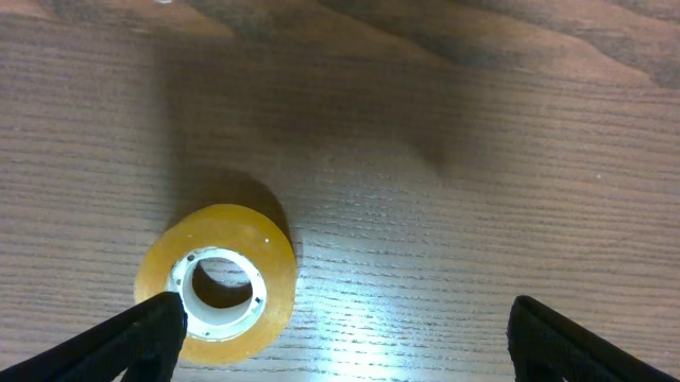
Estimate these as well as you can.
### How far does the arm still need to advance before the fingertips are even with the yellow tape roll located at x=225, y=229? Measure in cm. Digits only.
2.6

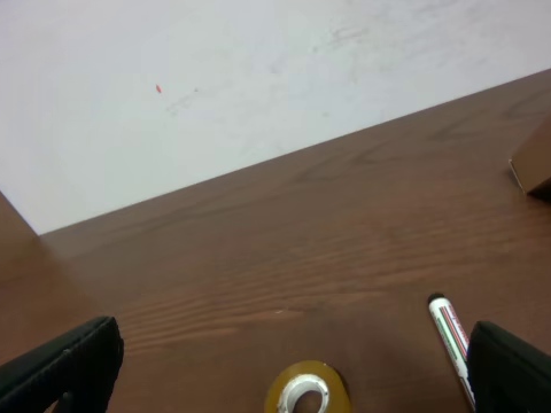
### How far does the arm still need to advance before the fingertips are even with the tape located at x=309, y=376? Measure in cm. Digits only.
10.5

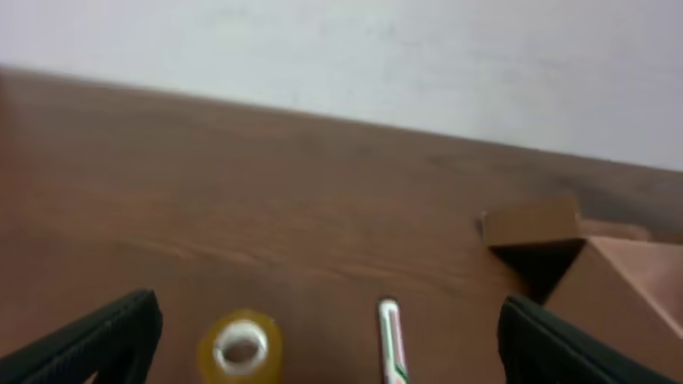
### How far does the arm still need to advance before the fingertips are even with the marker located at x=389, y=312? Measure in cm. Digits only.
13.5

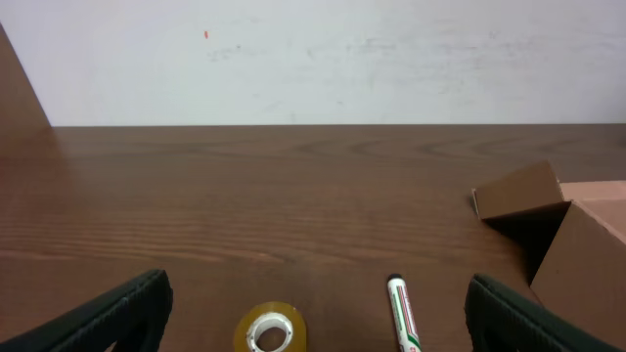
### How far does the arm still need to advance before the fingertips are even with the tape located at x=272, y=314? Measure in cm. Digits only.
10.7

